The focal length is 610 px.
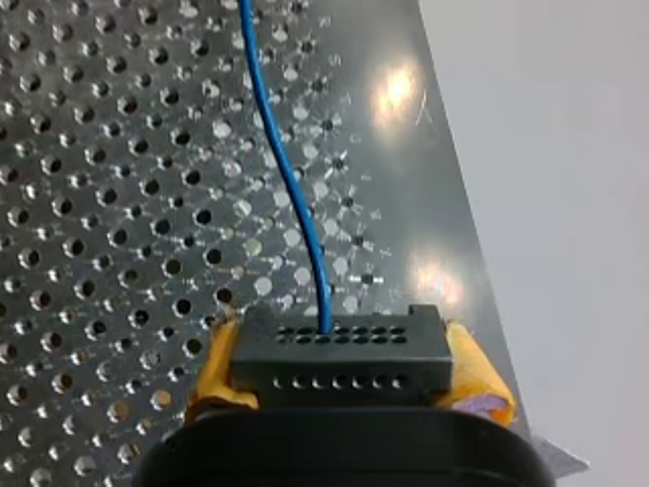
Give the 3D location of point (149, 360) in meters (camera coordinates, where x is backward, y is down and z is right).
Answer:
(-0.290, 0.055, -0.083)

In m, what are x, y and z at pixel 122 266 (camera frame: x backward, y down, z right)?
(-0.288, 0.011, -0.095)

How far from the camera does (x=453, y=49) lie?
0.319m

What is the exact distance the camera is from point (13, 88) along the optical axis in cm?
28.7

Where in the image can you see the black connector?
(341, 352)

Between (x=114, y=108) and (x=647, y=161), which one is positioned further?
(x=647, y=161)

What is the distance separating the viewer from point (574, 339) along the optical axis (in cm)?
32.8

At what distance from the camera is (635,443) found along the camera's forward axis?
13.06 inches

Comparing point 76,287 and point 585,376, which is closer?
point 76,287

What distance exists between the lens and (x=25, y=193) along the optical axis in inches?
11.25

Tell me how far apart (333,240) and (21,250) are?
0.145 metres

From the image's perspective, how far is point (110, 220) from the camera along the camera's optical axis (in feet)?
0.947

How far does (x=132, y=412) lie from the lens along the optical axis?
0.285 metres

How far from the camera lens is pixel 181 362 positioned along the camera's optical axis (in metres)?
0.289

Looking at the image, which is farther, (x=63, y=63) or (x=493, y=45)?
(x=493, y=45)

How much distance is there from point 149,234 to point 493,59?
19.7cm

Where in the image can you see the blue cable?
[293, 193]

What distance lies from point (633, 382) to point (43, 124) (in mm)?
331

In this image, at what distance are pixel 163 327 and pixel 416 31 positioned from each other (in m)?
0.194
